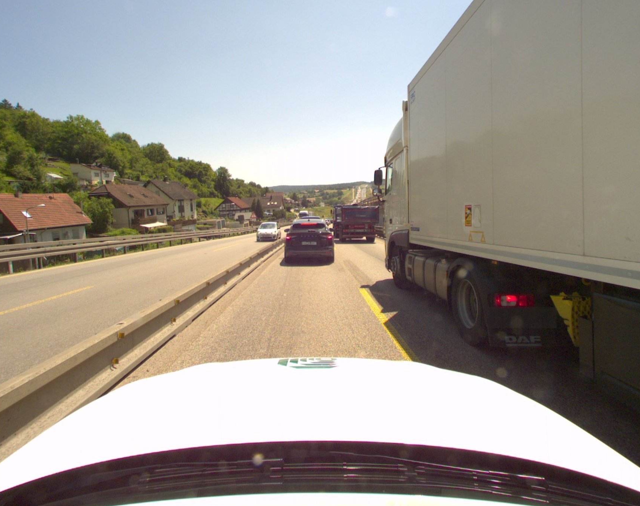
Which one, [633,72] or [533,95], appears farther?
[533,95]

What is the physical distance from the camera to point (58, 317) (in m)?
5.88

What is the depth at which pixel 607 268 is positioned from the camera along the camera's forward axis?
2445 mm

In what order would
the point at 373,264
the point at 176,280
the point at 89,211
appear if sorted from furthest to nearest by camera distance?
1. the point at 89,211
2. the point at 373,264
3. the point at 176,280

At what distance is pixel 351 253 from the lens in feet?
55.2

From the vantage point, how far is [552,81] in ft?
9.19

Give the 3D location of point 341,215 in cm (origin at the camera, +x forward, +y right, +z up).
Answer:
(2502, 143, 258)

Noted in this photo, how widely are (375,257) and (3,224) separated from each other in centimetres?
4854

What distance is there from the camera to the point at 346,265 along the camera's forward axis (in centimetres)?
1237

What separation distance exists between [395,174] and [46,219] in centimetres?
5258

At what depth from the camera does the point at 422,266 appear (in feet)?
20.9

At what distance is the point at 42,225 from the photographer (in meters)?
43.8

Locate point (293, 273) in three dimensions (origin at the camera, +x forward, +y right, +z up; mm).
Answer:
(10694, -785, -563)

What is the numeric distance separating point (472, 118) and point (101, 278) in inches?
405

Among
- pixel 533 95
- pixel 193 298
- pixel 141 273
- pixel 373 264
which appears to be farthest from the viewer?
pixel 373 264

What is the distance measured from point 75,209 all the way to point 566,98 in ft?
199

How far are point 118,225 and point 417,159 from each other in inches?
2465

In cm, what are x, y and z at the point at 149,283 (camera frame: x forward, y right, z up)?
(916, -434, -76)

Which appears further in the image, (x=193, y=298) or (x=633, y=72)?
(x=193, y=298)

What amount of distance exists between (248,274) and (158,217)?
63.1 meters

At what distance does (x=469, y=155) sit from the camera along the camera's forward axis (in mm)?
4246

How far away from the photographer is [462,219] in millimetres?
4450

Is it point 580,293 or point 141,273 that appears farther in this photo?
point 141,273
